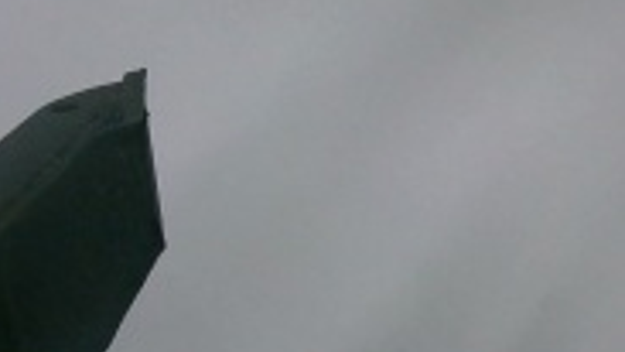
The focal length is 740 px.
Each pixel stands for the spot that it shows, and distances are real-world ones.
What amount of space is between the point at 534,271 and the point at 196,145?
4.30 inches

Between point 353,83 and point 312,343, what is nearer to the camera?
point 312,343

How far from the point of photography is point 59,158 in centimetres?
8.1

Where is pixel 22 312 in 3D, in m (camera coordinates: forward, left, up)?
(0.073, 0.027, -0.013)

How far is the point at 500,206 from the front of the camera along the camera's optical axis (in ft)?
0.730

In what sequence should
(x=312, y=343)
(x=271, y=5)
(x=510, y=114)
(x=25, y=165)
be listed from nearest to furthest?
(x=25, y=165) < (x=312, y=343) < (x=510, y=114) < (x=271, y=5)

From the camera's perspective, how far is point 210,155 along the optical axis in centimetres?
23.2

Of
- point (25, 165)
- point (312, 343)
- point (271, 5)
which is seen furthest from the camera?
point (271, 5)

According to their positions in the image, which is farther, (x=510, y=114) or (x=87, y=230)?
(x=510, y=114)

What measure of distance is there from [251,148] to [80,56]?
66 millimetres

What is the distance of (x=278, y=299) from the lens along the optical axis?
0.685 ft

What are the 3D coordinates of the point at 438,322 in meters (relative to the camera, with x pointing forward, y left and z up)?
(0.205, -0.035, -0.041)

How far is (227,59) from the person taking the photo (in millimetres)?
250

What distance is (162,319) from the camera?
8.12 inches

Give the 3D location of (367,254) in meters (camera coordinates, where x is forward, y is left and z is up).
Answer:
(0.215, -0.016, -0.023)

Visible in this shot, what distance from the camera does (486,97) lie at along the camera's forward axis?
0.797 feet

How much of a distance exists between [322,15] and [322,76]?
0.087 ft

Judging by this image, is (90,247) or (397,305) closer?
(90,247)

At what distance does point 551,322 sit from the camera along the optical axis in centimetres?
20.4

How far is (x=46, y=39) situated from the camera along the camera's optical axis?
0.254m

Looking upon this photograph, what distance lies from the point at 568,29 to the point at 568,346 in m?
0.118

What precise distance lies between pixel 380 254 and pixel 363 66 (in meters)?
0.069

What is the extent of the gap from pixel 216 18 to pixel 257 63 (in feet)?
0.079
